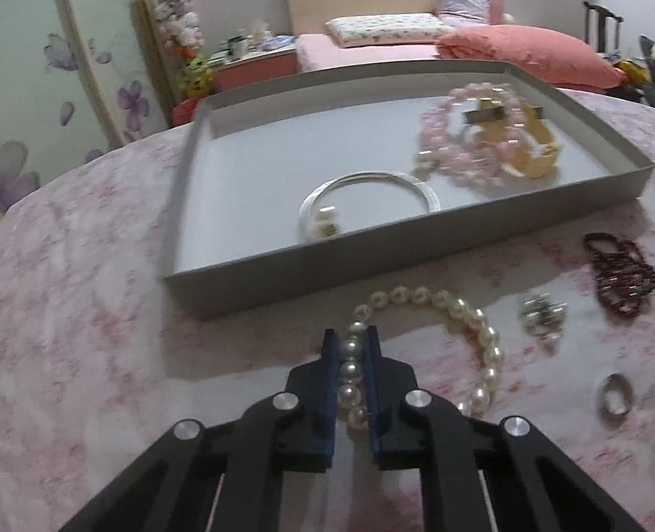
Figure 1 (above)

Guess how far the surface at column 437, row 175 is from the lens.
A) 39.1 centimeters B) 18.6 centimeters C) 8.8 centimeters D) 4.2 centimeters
B)
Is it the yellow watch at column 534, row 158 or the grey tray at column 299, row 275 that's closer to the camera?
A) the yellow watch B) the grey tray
B)
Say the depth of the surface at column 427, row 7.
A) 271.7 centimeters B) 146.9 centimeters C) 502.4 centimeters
B)
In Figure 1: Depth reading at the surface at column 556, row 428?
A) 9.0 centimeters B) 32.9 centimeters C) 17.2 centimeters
A)
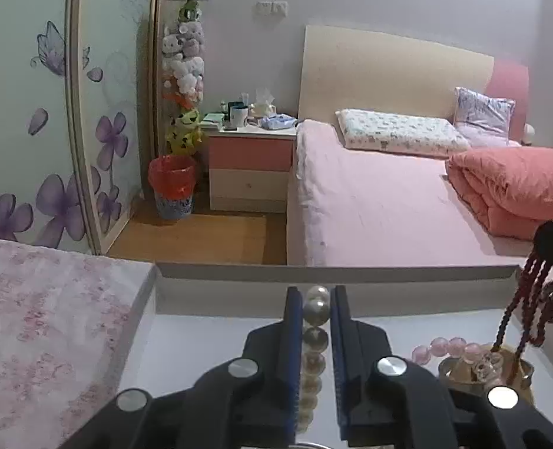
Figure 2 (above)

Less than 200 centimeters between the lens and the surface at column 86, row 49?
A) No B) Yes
B)
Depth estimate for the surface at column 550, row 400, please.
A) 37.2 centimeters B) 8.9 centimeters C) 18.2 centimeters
C)
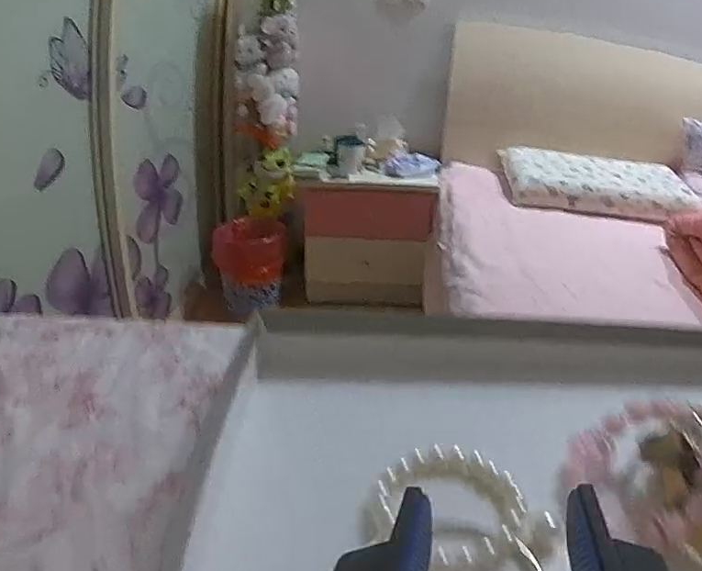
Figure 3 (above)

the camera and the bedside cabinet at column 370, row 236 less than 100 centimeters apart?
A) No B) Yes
A)
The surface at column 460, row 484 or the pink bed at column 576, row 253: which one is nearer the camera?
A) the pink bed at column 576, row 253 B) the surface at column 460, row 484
B)
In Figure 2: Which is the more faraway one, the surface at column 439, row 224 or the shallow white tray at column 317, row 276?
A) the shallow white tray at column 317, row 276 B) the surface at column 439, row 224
B)
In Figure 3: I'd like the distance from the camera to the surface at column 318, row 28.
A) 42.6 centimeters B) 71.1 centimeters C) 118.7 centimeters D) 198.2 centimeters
D)
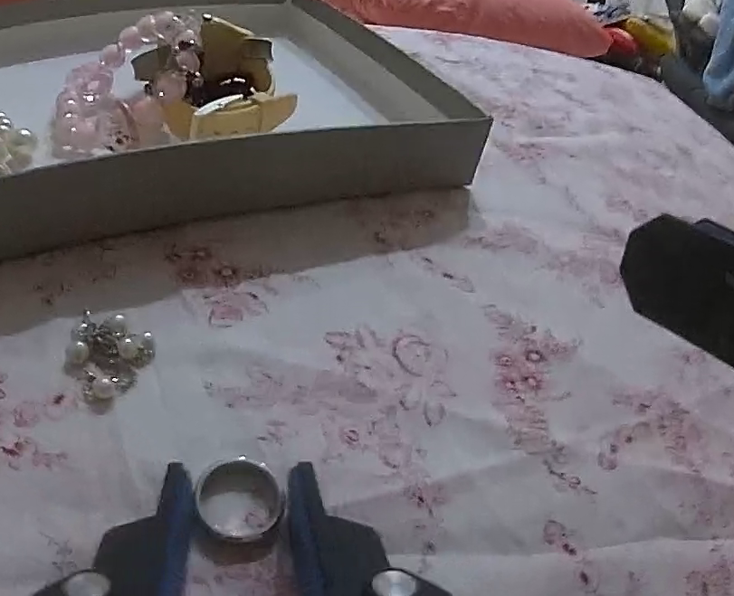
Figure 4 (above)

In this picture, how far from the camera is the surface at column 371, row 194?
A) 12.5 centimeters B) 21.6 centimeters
B)
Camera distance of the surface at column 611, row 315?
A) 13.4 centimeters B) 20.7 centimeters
B)
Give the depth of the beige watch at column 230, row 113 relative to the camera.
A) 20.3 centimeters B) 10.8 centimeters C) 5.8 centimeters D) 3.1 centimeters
A)
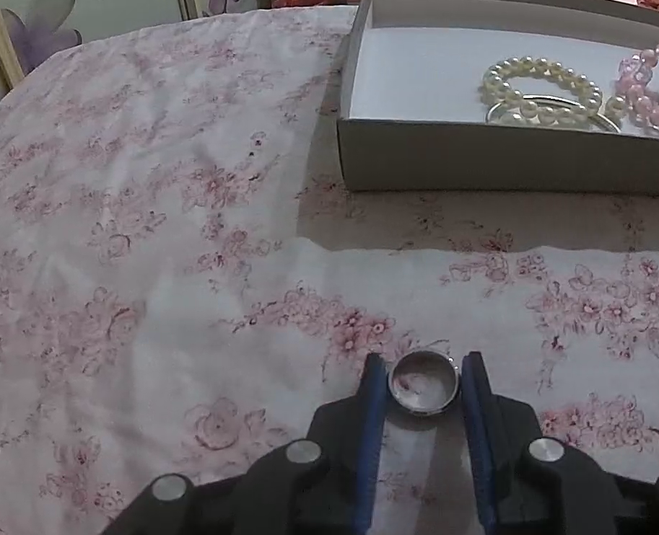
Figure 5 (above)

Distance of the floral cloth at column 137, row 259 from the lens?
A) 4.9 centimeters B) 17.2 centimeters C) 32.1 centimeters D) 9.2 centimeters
B)
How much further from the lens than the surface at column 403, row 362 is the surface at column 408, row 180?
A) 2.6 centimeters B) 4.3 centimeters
B)
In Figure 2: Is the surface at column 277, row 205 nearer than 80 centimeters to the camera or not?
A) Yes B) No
B)
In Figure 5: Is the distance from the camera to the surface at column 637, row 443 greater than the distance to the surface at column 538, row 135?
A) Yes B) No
B)
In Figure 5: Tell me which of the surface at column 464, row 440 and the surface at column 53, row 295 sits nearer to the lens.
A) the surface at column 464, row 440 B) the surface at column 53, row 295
A)
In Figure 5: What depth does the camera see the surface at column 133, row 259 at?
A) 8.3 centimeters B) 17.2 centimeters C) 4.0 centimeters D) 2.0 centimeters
B)
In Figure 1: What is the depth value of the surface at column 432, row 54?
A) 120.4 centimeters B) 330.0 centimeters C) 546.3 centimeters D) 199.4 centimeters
A)
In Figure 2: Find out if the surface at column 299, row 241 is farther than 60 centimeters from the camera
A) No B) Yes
B)
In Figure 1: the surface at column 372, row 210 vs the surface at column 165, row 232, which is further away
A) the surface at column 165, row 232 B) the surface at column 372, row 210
B)
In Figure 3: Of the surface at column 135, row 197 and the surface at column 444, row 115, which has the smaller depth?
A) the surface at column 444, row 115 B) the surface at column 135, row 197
B)
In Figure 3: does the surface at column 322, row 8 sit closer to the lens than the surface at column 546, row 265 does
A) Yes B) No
B)
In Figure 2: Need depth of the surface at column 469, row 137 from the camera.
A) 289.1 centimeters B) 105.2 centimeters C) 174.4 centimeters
C)
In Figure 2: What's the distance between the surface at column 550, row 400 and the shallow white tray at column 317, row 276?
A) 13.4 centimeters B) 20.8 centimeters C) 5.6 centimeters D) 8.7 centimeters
B)
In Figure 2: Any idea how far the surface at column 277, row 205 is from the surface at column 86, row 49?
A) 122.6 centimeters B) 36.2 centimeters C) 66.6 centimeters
A)
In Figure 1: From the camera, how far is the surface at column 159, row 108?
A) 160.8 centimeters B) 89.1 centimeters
A)
